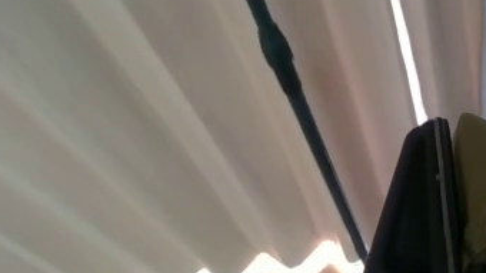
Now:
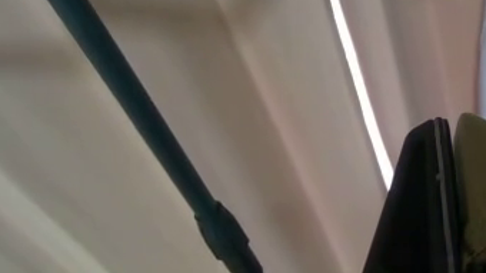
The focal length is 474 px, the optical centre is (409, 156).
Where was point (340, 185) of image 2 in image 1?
[366, 50]
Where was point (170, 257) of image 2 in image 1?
[226, 98]
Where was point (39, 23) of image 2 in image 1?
out of view
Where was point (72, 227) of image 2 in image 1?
[156, 55]
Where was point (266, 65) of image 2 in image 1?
out of view
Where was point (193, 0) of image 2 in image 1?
out of view
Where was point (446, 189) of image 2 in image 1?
on the gripper
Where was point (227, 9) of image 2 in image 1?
out of view
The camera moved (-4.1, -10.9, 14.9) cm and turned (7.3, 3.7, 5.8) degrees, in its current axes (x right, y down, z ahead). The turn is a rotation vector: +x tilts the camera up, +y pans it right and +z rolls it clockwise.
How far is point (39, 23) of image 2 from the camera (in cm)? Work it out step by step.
Same point in image 1: out of view, so can't triangulate
Estimated depth ≈ 46.5 cm
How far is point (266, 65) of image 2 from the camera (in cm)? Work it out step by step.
Same point in image 1: out of view, so can't triangulate
Estimated depth ≈ 55.0 cm
